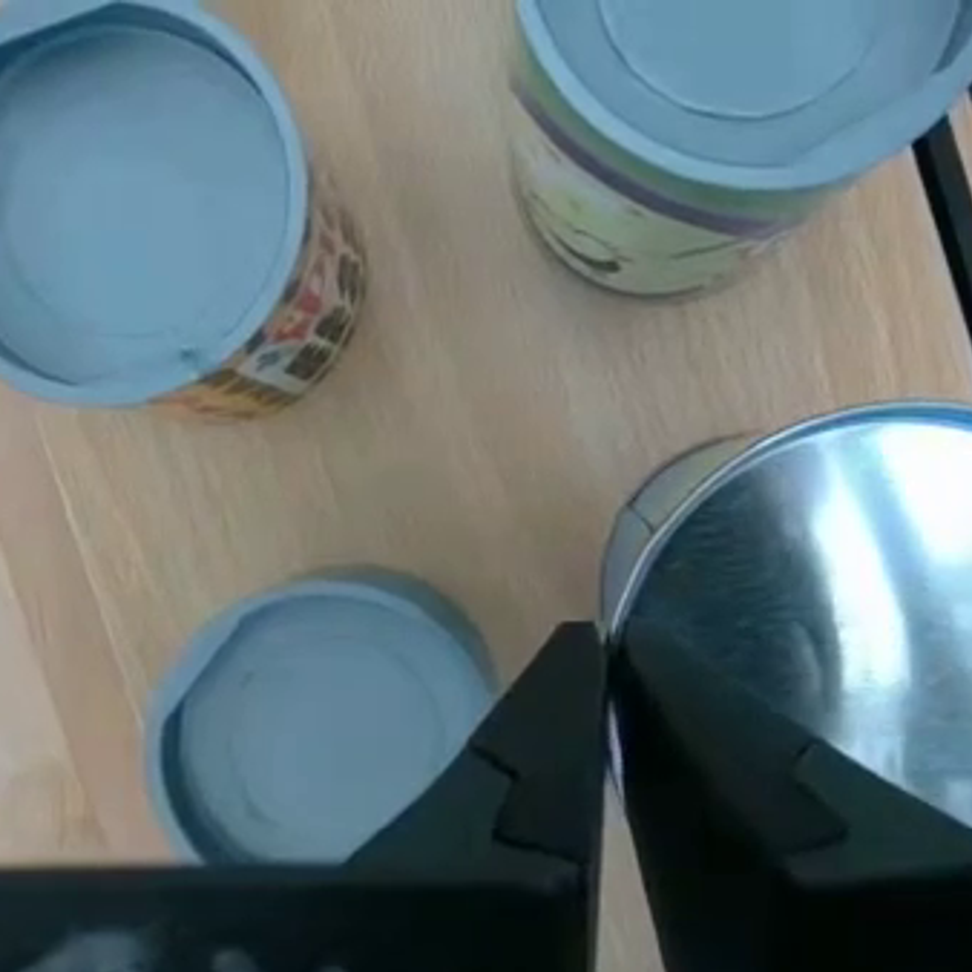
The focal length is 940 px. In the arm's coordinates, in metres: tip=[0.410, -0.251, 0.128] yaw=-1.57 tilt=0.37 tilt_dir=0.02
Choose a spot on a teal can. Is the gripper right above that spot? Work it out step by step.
Teal can: pixel (708, 110)
Going straight down, the gripper lands at: (564, 600)
Gap right in the image ≈ 0.015 m
Gap up in the image ≈ 0.071 m
Image right, in the arm's axes = (cos(yaw), sin(yaw)) = (cos(-1.57), sin(-1.57)) = (0.001, -1.000)
Image up, in the arm's axes = (-sin(yaw), cos(yaw)) = (1.000, 0.001)
Move = gap right × image right + gap up × image up = 0.015 × (0.001, -1.000) + 0.071 × (1.000, 0.001) = (0.071, -0.015) m
Target = tip + move = (0.410, -0.251) + (0.071, -0.015) = (0.481, -0.266) m
Distance to move = √(0.071² + (-0.015)²) = 0.073 m
Lined up (within 0.02 m)? 0.073 ≥ 0.02, so no
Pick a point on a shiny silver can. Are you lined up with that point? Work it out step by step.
Shiny silver can: pixel (901, 559)
Going straight down, the gripper lands at: (564, 600)
Gap right in the image ≈ 0.035 m
Gap up in the image ≈ 0.013 m
Image right, in the arm's axes = (cos(yaw), sin(yaw)) = (cos(-1.57), sin(-1.57)) = (0.001, -1.000)
Image up, in the arm's axes = (-sin(yaw), cos(yaw)) = (1.000, 0.001)
Move = gap right × image right + gap up × image up = 0.035 × (0.001, -1.000) + 0.013 × (1.000, 0.001) = (0.013, -0.035) m
Target = tip + move = (0.410, -0.251) + (0.013, -0.035) = (0.423, -0.286) m
Distance to move = √(0.013² + (-0.035)²) = 0.037 m
Lined up (within 0.02 m)? 0.037 ≥ 0.02, so no
